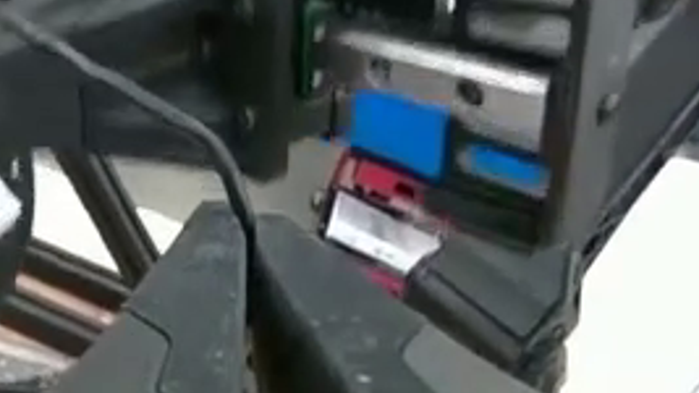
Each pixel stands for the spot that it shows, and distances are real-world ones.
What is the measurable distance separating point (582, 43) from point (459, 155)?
1.26 inches

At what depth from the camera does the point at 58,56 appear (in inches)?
5.90

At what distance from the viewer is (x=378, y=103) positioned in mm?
177

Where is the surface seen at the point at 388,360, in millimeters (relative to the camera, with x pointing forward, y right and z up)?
(71, 3, -13)

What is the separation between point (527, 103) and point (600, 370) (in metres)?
1.687

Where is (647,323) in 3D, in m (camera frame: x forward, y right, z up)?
(1.680, 0.512, -0.217)

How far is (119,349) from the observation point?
2.64 inches

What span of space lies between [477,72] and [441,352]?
96mm

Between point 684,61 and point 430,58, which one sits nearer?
point 430,58

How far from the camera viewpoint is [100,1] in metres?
0.161

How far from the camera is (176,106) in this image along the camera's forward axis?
178 mm

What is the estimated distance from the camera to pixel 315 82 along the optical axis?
0.182 metres

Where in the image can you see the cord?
(231,192)

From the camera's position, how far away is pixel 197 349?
69mm

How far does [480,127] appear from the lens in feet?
0.539

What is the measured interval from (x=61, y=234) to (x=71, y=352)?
11.7cm

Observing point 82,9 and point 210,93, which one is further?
point 210,93

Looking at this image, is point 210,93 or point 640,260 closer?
point 210,93
